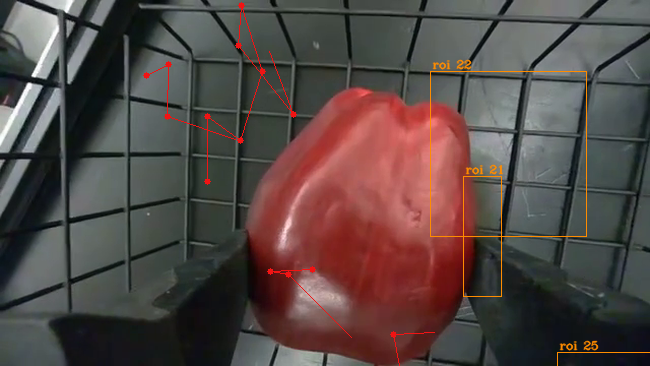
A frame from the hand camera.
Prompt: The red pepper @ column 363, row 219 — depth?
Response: Roughly 83 mm.

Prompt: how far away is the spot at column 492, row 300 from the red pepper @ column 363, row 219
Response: Roughly 40 mm.

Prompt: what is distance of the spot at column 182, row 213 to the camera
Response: Roughly 192 mm.

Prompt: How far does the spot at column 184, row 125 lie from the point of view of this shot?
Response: Roughly 184 mm.

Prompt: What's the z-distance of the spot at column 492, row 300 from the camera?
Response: Roughly 85 mm.

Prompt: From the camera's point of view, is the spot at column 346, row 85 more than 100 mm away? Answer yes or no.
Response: Yes.

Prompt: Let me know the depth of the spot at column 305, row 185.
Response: Roughly 85 mm.

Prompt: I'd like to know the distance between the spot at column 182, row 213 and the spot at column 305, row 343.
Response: Roughly 128 mm.

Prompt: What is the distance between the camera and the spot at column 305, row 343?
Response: Roughly 95 mm.

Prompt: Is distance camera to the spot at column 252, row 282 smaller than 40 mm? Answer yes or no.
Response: No.

